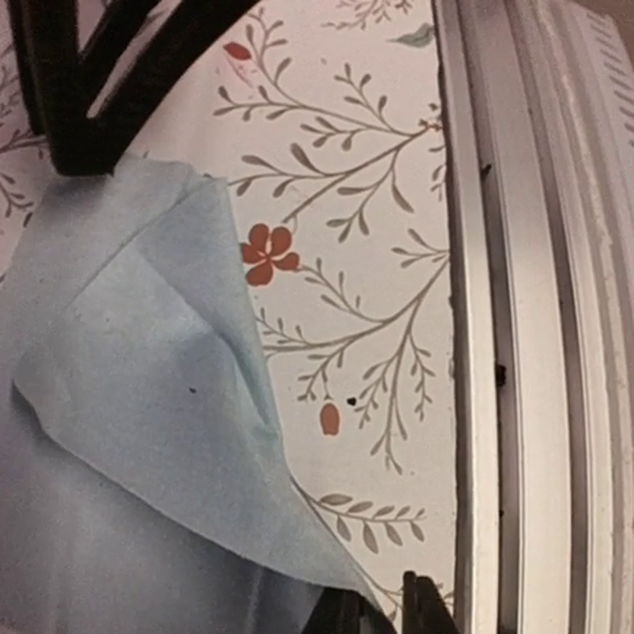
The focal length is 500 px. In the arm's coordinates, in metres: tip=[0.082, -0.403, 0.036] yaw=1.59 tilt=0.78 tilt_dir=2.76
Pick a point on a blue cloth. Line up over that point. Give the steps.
Blue cloth: at (121, 437)
Going straight down, the gripper lands at: (340, 569)
Error right in the image ≈ -0.057 m
Error up in the image ≈ 0.032 m
Image right, in the arm's axes = (cos(yaw), sin(yaw)) = (cos(1.59), sin(1.59)) = (-0.019, 1.000)
Image up, in the arm's axes = (-sin(yaw), cos(yaw)) = (-1.000, -0.019)
Move = error right × image right + error up × image up = -0.057 × (-0.019, 1.000) + 0.032 × (-1.000, -0.019) = (-0.031, -0.058) m
Target = tip + move = (0.082, -0.403) + (-0.031, -0.058) = (0.051, -0.461) m
Distance to move = √((-0.031)² + (-0.058)²) = 0.066 m
Lined up already (within 0.02 m)? 0.066 ≥ 0.02, so no
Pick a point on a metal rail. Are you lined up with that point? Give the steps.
Metal rail: at (532, 364)
Going straight down, the gripper lands at: (340, 569)
Error right in the image ≈ 0.064 m
Error up in the image ≈ 0.060 m
Image right, in the arm's axes = (cos(yaw), sin(yaw)) = (cos(1.59), sin(1.59)) = (-0.019, 1.000)
Image up, in the arm's axes = (-sin(yaw), cos(yaw)) = (-1.000, -0.019)
Move = error right × image right + error up × image up = 0.064 × (-0.019, 1.000) + 0.060 × (-1.000, -0.019) = (-0.061, 0.063) m
Target = tip + move = (0.082, -0.403) + (-0.061, 0.063) = (0.021, -0.340) m
Distance to move = √((-0.061)² + 0.063²) = 0.088 m
Lined up (within 0.02 m)? 0.088 ≥ 0.02, so no
